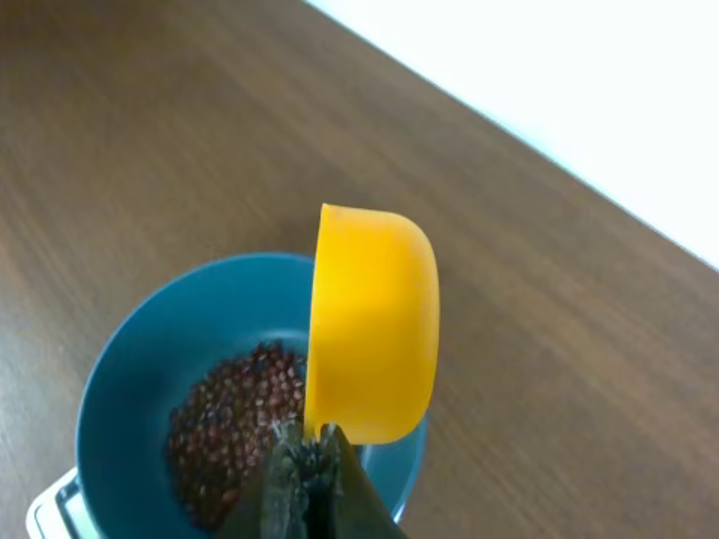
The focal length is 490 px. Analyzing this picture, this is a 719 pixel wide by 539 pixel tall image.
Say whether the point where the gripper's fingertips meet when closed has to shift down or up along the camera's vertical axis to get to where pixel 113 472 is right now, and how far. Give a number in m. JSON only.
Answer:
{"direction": "down", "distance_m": 0.066}

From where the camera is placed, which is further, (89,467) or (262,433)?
(262,433)

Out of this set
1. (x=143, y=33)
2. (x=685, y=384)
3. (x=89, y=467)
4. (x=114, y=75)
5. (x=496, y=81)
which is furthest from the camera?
(x=143, y=33)

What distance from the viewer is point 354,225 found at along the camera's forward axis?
0.118 m

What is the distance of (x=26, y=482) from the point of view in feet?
0.987

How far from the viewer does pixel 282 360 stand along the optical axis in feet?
0.998

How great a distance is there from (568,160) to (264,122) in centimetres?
28.6

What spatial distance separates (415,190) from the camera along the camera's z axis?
0.434m

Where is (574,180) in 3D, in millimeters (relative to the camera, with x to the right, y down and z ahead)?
(187, -78, 442)

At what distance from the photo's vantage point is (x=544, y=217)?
420 millimetres

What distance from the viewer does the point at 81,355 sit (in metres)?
0.348

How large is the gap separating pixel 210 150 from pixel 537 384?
35.0 cm

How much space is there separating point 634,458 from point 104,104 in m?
0.567

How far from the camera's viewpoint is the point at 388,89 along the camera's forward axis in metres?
0.508

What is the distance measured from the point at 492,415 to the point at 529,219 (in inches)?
6.79

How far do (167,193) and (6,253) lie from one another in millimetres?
147

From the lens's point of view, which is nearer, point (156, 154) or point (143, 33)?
point (156, 154)

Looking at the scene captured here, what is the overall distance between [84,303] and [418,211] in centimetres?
28.6

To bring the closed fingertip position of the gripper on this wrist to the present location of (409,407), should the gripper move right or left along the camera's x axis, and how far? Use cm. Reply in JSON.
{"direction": "right", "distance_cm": 2.0}

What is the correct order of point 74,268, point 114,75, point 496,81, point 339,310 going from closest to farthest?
point 339,310
point 74,268
point 496,81
point 114,75

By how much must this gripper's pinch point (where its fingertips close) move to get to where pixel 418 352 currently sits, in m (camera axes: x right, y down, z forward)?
(0.022, -0.016, 0.015)

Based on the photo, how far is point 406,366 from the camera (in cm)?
10.8

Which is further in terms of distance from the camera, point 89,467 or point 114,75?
point 114,75

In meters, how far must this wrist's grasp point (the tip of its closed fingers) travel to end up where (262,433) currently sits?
0.199

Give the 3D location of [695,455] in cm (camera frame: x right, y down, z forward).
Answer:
(20.9, 11.6, 32.1)

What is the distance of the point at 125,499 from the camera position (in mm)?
226

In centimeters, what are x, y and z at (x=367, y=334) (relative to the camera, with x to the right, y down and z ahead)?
(0.2, 1.4, 10.6)
